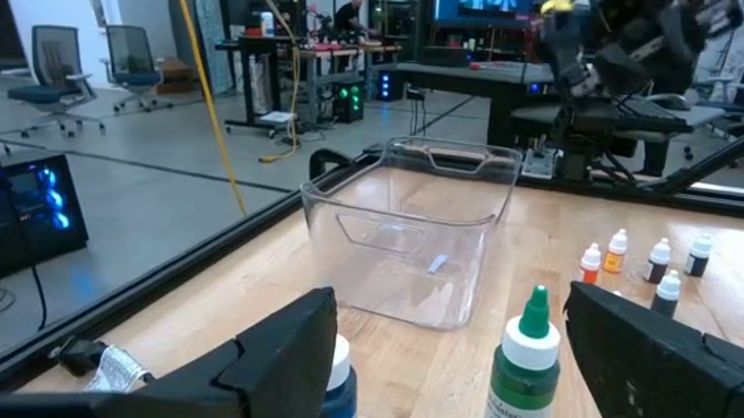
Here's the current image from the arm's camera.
(1) A guess about which side of the green bottle at (527, 368) the blue-capped bottle at (340, 393) is on turned out incorrect. Which side was guessed, right or left?
Solution: Right.
(2) Suppose someone rolled the blue-capped bottle at (340, 393) directly at the green bottle at (527, 368). Would it head toward the left or right of the photo?
Solution: Right.
